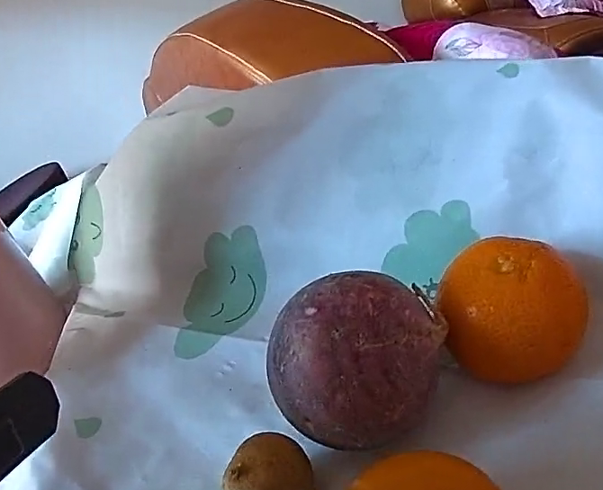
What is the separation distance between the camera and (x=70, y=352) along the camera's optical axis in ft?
0.833

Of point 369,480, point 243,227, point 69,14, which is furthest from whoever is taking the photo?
point 69,14

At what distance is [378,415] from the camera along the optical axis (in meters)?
0.133

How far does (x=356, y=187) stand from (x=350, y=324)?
0.094 metres

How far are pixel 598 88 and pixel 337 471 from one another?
163mm

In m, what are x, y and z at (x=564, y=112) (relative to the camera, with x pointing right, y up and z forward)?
(0.091, 0.053, 0.182)

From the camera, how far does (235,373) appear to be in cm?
20.7

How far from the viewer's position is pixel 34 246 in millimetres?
398

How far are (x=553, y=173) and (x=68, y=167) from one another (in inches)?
88.01

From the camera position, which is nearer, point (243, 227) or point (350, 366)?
point (350, 366)

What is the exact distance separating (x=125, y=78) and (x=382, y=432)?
2.229m

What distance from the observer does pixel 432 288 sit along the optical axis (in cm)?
19.2

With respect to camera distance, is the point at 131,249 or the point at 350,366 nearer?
the point at 350,366

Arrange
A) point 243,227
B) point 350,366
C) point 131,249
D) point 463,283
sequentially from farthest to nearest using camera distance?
point 131,249 > point 243,227 > point 463,283 > point 350,366

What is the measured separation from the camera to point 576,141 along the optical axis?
0.177m

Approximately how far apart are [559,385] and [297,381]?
7.8cm

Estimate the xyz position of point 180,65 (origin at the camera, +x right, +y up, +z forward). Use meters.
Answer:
(-0.324, 0.475, 1.366)

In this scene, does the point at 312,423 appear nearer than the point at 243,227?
Yes

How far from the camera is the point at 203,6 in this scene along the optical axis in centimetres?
211.8

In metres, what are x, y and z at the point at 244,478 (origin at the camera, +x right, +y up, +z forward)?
(-0.016, -0.059, 0.135)

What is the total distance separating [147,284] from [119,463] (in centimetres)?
10.8

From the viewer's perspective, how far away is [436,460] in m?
0.108

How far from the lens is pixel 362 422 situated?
13.4 cm
